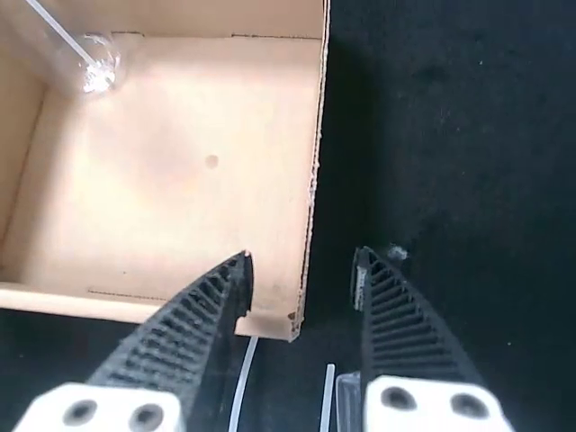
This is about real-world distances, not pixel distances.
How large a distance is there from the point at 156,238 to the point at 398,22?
6.44 inches

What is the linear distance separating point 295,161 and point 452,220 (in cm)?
7.6

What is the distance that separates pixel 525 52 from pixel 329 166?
0.110m

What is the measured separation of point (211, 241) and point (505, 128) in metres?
0.147

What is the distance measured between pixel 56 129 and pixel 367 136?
162 mm

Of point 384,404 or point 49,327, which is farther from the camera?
point 49,327

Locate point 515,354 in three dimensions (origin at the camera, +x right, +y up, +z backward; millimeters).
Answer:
(95, -58, -167)

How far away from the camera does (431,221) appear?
18.4 cm

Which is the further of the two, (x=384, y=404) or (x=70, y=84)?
(x=70, y=84)

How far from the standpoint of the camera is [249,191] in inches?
7.72

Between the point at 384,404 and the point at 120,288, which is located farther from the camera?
the point at 120,288

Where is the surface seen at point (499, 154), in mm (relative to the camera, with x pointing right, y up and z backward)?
(99, 26, -188)

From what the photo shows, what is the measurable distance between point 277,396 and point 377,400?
0.108 metres

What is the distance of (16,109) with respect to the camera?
0.208 metres

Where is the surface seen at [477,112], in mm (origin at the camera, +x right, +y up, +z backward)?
(92, 47, -194)

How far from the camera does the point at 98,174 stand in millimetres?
208

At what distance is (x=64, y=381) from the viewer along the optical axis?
18.5 centimetres

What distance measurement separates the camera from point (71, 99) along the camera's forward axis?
220 mm

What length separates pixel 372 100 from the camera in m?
0.201

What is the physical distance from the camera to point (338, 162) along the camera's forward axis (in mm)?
196

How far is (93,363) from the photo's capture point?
0.186 metres
